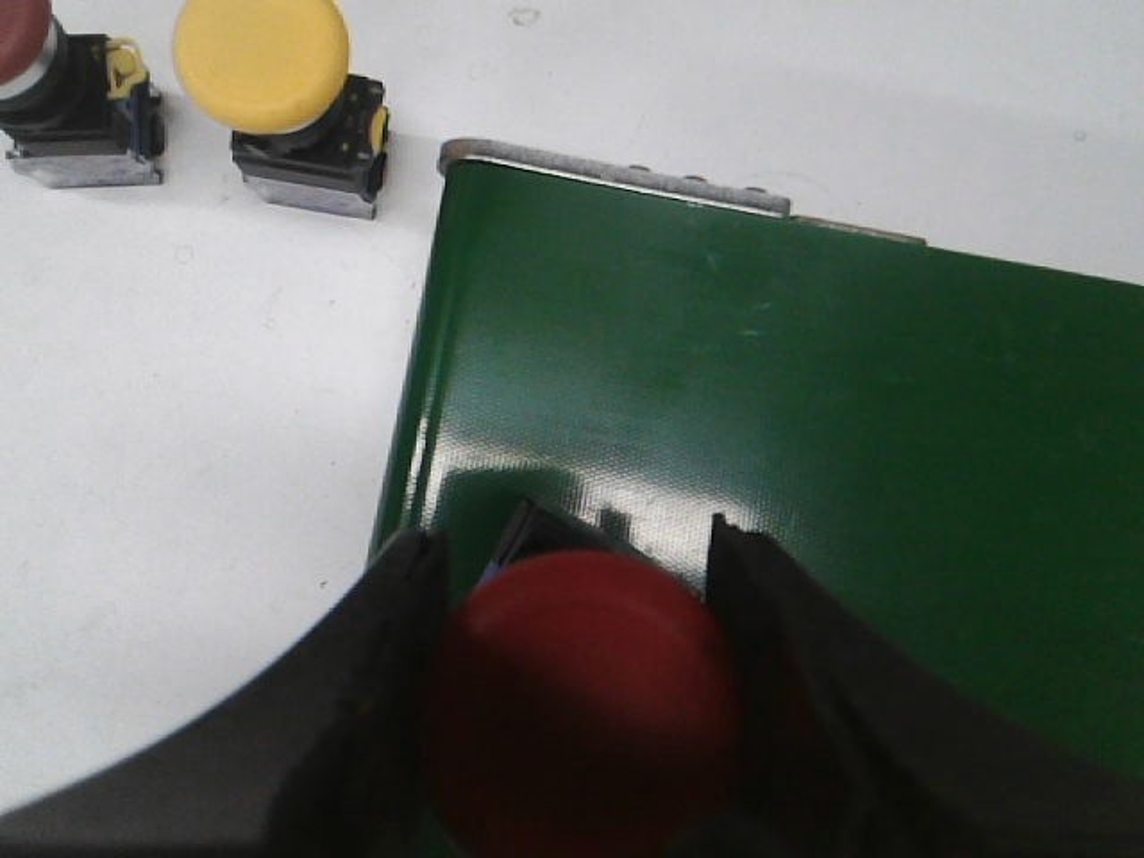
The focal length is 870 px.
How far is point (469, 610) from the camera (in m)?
0.107
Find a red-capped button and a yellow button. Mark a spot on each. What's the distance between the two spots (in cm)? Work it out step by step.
Red-capped button: at (22, 54), depth ≈ 19.1 cm
Yellow button: at (263, 63), depth ≈ 19.2 cm
Difference across the image ≈ 5.2 cm
Depth difference = 19.2 - 19.1 = 0.1 cm
Straight-line distance = √(difference across the image² + depth difference²) = √(5.2² + 0.1²) = 5.2 cm
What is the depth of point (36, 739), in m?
0.241
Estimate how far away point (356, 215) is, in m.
0.263
